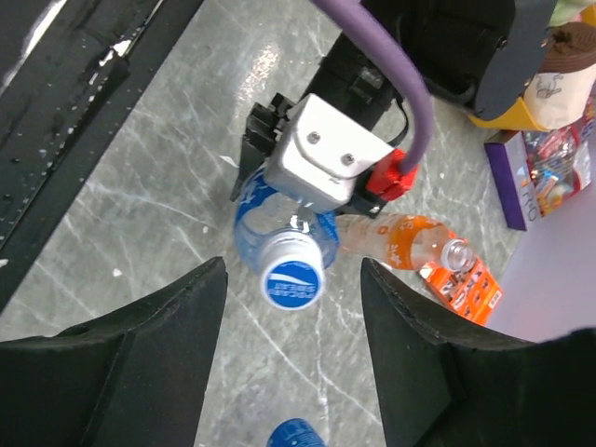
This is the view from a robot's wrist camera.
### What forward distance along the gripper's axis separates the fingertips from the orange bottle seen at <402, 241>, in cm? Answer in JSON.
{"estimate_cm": 13.7}

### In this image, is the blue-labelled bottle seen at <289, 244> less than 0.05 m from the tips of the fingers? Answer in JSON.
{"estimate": true}

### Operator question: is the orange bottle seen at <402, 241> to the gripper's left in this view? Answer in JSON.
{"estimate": false}

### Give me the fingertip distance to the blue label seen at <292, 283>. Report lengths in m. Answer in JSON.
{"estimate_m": 0.018}

